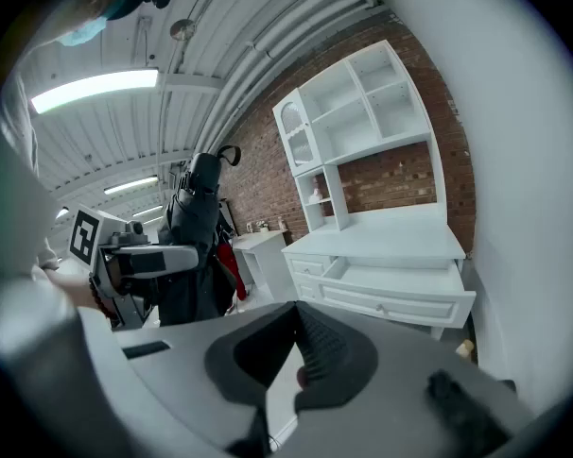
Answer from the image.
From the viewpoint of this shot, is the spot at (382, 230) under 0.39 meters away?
no
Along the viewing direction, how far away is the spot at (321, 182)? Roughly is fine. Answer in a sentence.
The spot at (321, 182) sits about 1.33 meters away.
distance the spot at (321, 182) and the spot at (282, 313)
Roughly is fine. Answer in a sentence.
That's roughly 1.38 meters.
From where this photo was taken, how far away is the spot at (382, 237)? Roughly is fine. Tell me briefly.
Depth: 0.70 meters.
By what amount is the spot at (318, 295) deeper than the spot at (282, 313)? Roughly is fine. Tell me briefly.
Roughly 0.54 meters.
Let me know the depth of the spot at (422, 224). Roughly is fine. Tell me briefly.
Looks like 0.65 meters.
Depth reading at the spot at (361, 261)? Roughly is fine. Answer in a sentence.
It's 0.71 meters away.
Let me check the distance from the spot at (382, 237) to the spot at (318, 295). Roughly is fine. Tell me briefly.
Somewhere around 0.47 meters.
